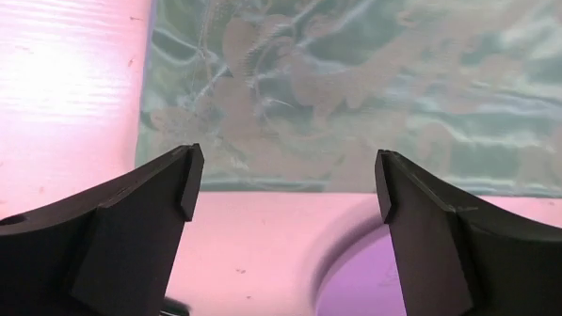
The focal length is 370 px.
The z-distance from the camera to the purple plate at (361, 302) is 0.40 m.
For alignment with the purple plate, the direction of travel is right.
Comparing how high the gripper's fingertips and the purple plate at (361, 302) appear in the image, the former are higher.
